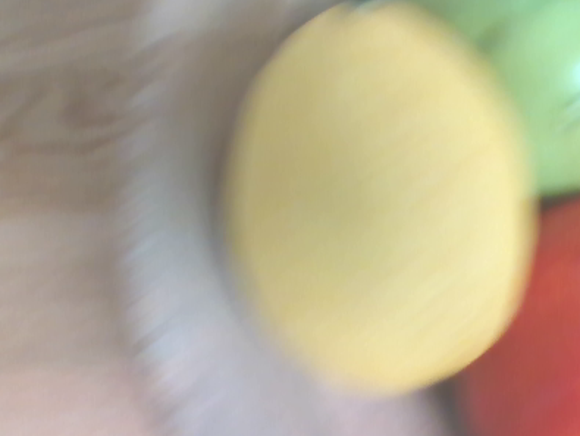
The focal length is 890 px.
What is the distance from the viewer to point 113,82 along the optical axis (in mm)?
320

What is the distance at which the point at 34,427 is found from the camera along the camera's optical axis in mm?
306

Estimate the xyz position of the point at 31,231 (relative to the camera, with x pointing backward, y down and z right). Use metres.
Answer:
(-0.315, 0.005, -0.089)

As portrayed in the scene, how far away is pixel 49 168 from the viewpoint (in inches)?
12.49

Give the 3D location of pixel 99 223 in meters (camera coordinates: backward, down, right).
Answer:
(-0.314, 0.002, -0.066)

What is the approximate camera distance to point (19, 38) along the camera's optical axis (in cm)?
32.4

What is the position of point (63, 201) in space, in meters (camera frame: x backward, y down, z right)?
(-0.315, -0.006, -0.078)

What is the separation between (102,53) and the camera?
322 millimetres

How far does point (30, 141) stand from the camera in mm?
319

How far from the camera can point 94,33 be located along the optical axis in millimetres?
323

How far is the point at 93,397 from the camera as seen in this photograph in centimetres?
30.6

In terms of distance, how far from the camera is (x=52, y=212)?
12.40 inches
